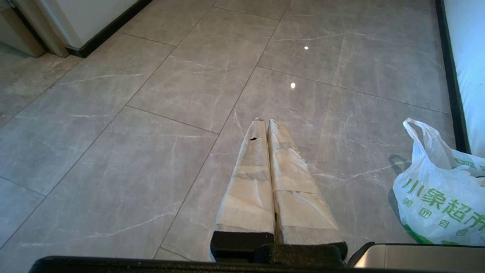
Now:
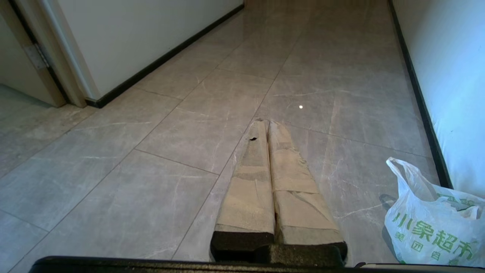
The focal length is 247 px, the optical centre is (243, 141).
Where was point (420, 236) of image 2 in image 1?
[429, 204]
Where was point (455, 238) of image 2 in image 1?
[469, 208]
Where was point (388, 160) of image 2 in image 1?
[406, 122]
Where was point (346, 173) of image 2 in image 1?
[355, 131]
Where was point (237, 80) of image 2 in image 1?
[237, 21]
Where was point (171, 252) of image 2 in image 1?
[172, 216]
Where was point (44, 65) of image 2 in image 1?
[8, 5]
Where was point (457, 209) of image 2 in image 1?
[475, 176]
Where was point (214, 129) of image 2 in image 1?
[212, 82]
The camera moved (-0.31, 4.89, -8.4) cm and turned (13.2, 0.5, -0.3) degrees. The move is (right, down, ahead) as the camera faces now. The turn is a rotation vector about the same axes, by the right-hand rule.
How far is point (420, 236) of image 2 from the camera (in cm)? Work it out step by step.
Same point in image 1: (429, 204)
Lens distortion: small
Corrected for the turn = (429, 204) rotated by (-13.2, -0.5, 0.3) degrees = (442, 270)
Shift in y = 270 − 236 = 34 px
Pixels from centre = 270 − 141 = 129 px
Depth = (focal length × move down − pixels from centre × move ahead) / shift = (247 × 4.89 − 129 × (-8.4)) / 34 = (1207.83 − (-1083.6)) / 34 = 2291.43 / 34 = 67.4 cm
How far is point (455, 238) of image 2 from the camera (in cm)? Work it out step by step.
Same point in image 1: (469, 208)
Lens distortion: small
Corrected for the turn = (469, 208) rotated by (-13.2, -0.5, 0.3) degrees = (486, 275)
Shift in y = 275 − 238 = 37 px
Pixels from centre = 275 − 141 = 134 px
Depth = (focal length × move down − pixels from centre × move ahead) / shift = (247 × 4.89 − 134 × (-8.4)) / 37 = (1207.83 − (-1125.6)) / 37 = 2333.43 / 37 = 63.1 cm
